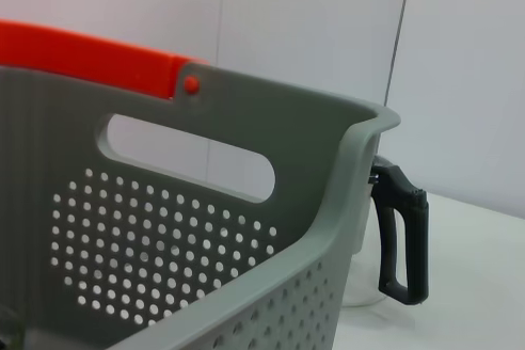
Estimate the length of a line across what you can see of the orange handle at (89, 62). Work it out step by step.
Physical span ≈ 2.4 cm
Edge pixels: (86, 80), (95, 37)
Span in the image = sqrt((95 - 86)^2 + (80 - 37)^2) = 44 px
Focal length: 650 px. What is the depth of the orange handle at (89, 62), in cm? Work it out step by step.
Distance = focal length * physical span / span in the image = 650 * 2.4 / 44 = 35.5 cm
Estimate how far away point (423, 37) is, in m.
0.85
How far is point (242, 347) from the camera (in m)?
0.20
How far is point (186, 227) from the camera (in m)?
0.36
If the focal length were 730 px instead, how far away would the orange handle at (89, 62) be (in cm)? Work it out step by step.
Distance = focal length * physical span / span in the image = 730 * 2.4 / 44 = 39.8 cm
